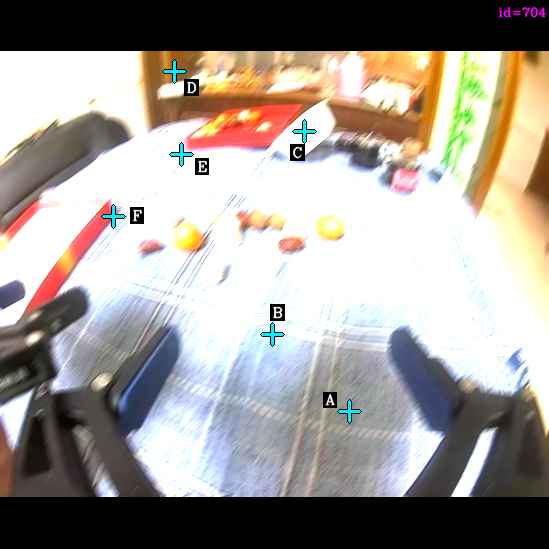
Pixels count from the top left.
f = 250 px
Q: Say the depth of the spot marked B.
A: 8.0 inches
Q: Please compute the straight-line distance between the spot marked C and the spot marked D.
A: 44.5 inches
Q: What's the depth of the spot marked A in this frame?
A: 6.2 inches
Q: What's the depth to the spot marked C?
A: 14.8 inches
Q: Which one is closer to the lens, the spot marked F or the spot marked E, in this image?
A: the spot marked F
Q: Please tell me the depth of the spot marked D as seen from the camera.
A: 36.0 inches
